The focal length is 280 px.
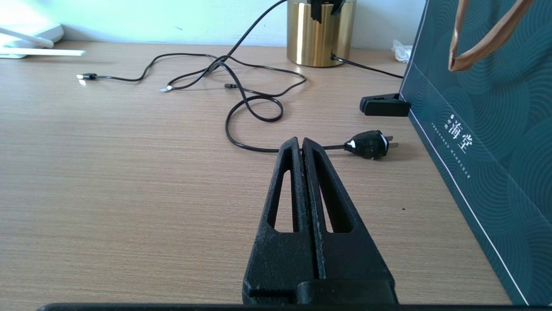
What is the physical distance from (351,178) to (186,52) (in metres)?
0.44

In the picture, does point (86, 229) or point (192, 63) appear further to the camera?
point (192, 63)

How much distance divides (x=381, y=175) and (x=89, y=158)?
0.32 meters

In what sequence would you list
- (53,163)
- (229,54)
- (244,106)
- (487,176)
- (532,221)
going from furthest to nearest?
1. (229,54)
2. (244,106)
3. (53,163)
4. (487,176)
5. (532,221)

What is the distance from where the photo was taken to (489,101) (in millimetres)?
227

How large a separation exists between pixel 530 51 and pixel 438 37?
13.5 cm

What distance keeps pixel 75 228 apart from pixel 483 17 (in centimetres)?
39.5

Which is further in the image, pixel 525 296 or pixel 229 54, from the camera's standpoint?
pixel 229 54

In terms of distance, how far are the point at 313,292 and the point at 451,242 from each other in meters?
0.22

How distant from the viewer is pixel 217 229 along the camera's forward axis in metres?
0.24

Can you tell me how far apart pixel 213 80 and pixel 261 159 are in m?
0.21

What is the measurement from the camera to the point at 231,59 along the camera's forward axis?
528mm

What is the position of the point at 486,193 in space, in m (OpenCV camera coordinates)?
(0.172, 0.029, 0.224)

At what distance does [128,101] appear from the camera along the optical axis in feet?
1.33

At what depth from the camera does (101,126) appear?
358 mm

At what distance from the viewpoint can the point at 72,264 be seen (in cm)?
21.5

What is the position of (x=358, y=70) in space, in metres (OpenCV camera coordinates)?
(0.147, -0.156, 0.495)

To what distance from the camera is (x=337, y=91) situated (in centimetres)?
43.4

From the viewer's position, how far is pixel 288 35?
1.639 feet

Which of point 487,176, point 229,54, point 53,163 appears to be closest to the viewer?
point 487,176

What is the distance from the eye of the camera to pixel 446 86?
29.1 cm

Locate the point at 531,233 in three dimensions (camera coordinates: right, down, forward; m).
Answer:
(0.168, 0.049, 0.181)

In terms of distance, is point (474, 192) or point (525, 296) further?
point (474, 192)
